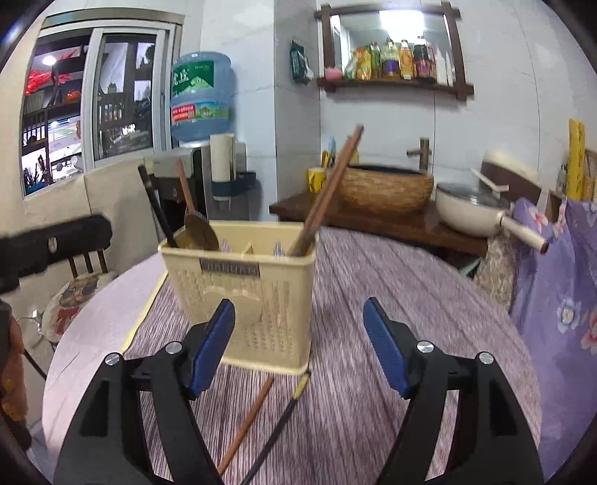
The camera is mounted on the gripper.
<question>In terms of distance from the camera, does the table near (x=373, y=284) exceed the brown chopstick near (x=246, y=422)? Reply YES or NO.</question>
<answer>YES</answer>
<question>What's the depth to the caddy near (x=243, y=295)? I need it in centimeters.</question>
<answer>About 18.2 centimeters</answer>
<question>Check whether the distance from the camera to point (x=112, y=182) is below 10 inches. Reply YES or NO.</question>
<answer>NO</answer>
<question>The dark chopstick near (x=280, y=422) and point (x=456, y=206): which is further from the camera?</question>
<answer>Point (x=456, y=206)</answer>
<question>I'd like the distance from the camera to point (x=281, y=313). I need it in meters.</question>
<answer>About 0.186 meters</answer>
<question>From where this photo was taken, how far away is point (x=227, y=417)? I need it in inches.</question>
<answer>About 6.8 inches</answer>
